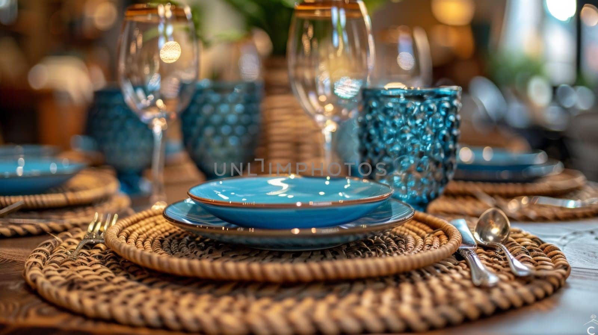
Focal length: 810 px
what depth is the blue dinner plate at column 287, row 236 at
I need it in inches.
Estimated at 25.1 in.
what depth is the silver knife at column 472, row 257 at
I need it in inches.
Estimated at 26.5 in.
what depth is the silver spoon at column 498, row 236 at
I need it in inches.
Estimated at 29.8 in.
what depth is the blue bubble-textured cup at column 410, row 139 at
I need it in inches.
Estimated at 33.2 in.
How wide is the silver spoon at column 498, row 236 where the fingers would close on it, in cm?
It measures about 2.9 cm.
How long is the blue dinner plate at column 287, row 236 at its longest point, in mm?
I'd say 198 mm.
